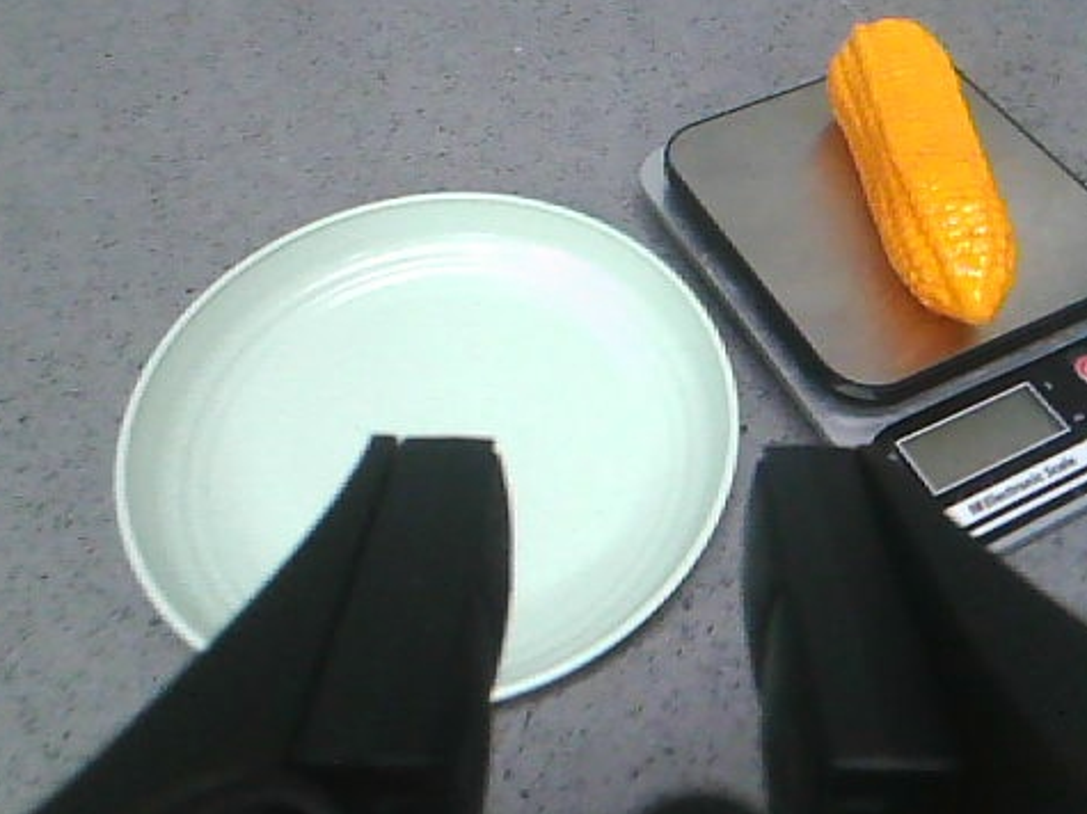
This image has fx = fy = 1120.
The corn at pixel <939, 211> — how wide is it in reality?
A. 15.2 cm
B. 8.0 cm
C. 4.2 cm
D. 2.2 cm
C
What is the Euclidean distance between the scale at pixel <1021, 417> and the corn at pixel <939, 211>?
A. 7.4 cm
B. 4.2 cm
A
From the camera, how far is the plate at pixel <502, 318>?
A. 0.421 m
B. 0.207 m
A
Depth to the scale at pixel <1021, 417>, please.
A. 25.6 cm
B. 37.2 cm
B
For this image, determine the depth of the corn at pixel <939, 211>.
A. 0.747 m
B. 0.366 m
B
